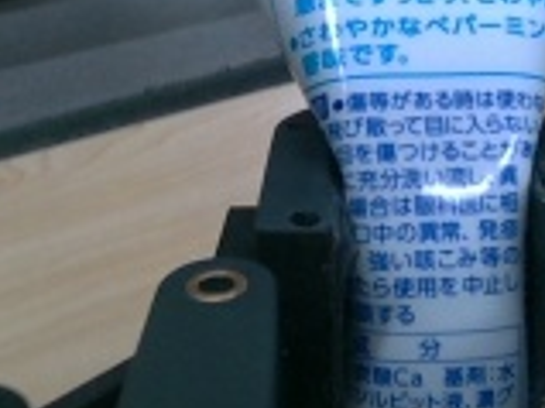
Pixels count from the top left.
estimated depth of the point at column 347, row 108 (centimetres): 8.8
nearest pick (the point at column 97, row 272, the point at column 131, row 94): point at column 97, row 272
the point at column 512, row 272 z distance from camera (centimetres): 8.7
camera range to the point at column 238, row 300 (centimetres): 7.0
